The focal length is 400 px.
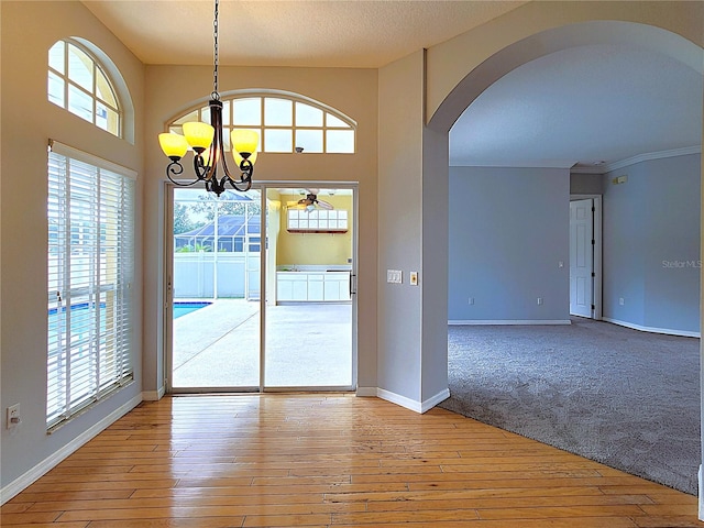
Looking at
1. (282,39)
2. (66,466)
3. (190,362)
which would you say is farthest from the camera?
(190,362)

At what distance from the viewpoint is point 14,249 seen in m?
2.23

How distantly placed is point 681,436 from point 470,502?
191 cm

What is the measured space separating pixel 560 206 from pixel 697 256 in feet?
7.22

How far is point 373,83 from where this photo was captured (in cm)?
373

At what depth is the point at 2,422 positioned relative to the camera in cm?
216

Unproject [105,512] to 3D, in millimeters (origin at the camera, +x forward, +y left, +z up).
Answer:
(2084, 1303, -1308)

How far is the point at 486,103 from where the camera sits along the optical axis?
451 centimetres

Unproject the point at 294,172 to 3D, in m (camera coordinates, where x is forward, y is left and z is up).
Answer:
(3.77, 0.55, 0.88)

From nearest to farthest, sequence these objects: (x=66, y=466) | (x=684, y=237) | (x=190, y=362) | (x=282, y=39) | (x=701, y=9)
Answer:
1. (x=701, y=9)
2. (x=66, y=466)
3. (x=282, y=39)
4. (x=190, y=362)
5. (x=684, y=237)

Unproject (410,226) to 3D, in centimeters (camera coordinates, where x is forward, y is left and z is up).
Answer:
(349, -52, 33)

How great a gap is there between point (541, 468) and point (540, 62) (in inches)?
132

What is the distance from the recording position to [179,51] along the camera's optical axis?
11.1 ft

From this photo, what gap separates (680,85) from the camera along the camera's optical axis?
4074 millimetres

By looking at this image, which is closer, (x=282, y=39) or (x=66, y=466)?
(x=66, y=466)

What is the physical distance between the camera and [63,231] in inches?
104

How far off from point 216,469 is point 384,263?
2.13 metres

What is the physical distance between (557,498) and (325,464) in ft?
4.47

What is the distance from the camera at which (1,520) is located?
201 cm

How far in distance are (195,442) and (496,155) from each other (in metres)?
6.23

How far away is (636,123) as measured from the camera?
523 centimetres

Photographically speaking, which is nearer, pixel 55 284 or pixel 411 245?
pixel 55 284
